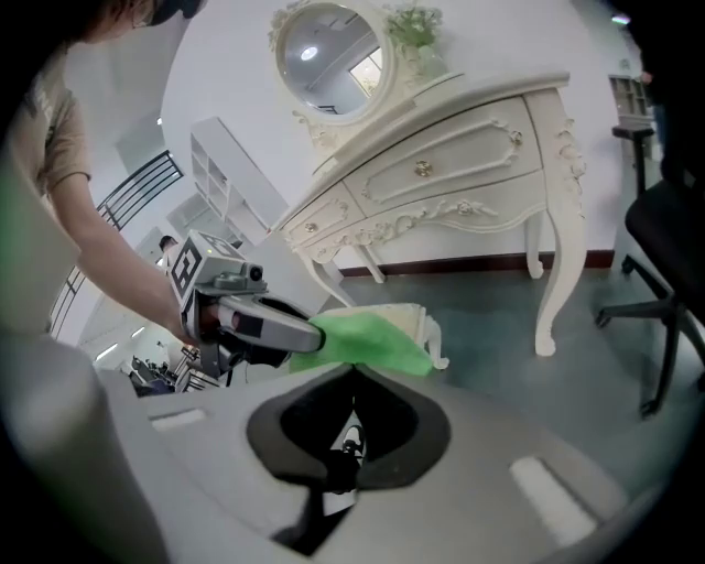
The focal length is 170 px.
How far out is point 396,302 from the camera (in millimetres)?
1043

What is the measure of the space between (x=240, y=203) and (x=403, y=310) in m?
2.10

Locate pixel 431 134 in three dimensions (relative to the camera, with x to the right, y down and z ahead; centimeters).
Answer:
(13.2, -24.5, 21.4)

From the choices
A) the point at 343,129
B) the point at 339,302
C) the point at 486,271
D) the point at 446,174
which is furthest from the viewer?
the point at 339,302

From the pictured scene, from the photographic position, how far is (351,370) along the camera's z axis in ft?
0.34

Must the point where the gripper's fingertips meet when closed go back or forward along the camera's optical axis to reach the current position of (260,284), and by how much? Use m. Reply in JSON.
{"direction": "forward", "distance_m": 0.095}

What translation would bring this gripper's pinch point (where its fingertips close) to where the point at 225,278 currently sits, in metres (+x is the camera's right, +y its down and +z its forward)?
(-0.130, -0.055, 0.046)

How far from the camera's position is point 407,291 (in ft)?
3.43

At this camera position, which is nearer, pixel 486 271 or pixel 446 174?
pixel 446 174

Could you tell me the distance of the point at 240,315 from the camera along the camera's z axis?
5.29 inches

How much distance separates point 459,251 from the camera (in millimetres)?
812

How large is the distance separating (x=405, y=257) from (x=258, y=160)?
136.4 centimetres

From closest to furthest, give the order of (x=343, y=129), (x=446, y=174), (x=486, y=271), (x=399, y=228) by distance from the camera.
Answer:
(x=446, y=174), (x=399, y=228), (x=343, y=129), (x=486, y=271)

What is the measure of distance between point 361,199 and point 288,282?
110.0 cm

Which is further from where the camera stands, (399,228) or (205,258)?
(399,228)

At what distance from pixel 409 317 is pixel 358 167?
14.64 inches

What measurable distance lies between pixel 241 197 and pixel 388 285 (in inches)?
67.80

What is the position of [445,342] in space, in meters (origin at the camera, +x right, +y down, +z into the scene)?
(0.421, 0.285, 0.678)

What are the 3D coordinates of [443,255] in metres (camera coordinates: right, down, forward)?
(0.519, -0.142, 0.888)

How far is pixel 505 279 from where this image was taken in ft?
2.19

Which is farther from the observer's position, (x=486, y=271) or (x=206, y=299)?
(x=486, y=271)

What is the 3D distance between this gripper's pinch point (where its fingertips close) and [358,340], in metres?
0.04

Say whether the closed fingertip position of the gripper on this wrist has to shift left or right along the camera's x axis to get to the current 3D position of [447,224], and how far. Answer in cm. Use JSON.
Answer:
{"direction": "right", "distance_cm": 21.4}

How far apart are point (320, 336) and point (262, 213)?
4.514 ft

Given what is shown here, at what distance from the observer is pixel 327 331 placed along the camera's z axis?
15.4 cm

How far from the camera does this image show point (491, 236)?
652mm

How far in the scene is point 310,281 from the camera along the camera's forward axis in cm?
145.4
